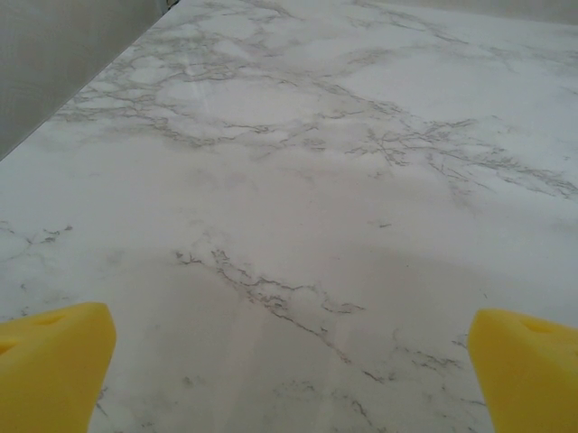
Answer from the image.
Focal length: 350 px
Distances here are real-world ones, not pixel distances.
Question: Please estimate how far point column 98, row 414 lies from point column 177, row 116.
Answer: approx. 186 mm

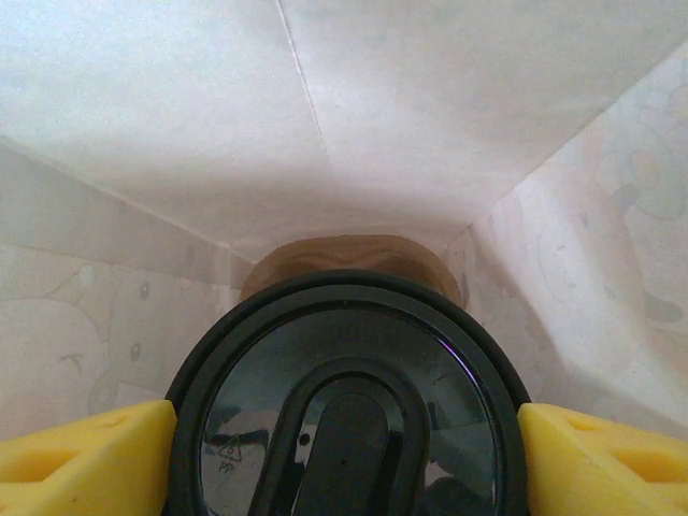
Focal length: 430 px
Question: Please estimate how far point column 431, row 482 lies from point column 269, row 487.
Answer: approx. 31 mm

